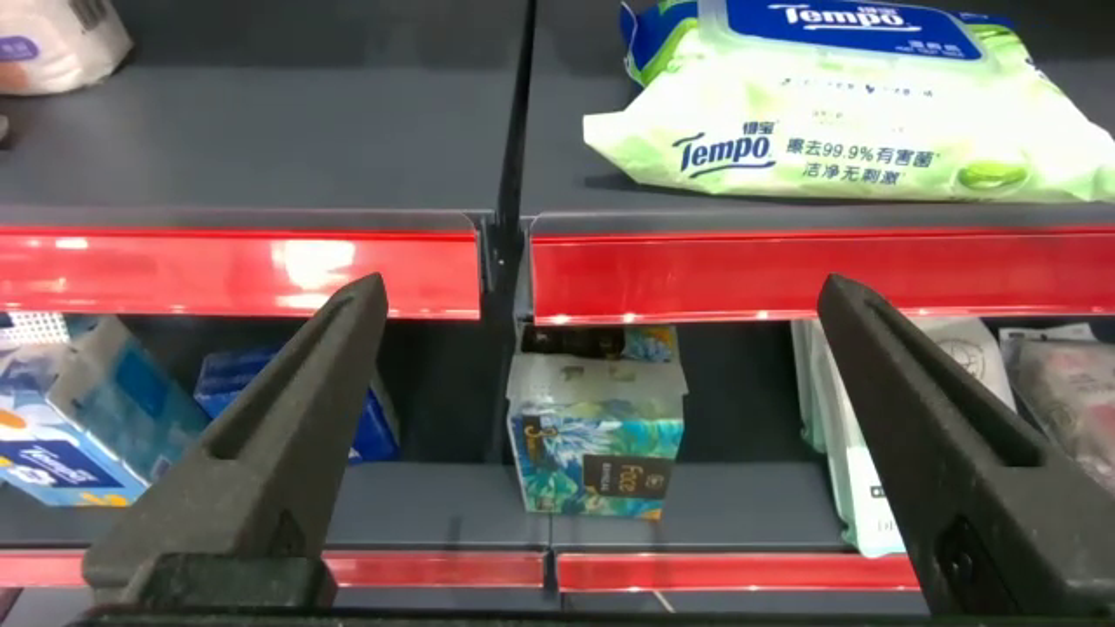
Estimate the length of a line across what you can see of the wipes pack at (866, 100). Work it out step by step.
Real size ≈ 16.1 cm
Endpoints: (641, 93), (1076, 107)
Size in the image = √((1076 − 641)² + (107 − 93)²) = 435 px
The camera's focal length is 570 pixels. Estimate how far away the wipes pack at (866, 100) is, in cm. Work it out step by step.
Distance = focal length × real size / size in the image = 570 × 16.1 / 435 = 21.1 cm
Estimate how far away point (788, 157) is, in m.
0.227
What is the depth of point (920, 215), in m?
0.229
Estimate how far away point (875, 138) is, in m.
0.213
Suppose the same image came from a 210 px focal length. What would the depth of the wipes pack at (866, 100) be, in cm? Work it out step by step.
Distance = focal length × real size / size in the image = 210 × 16.1 / 435 = 7.8 cm
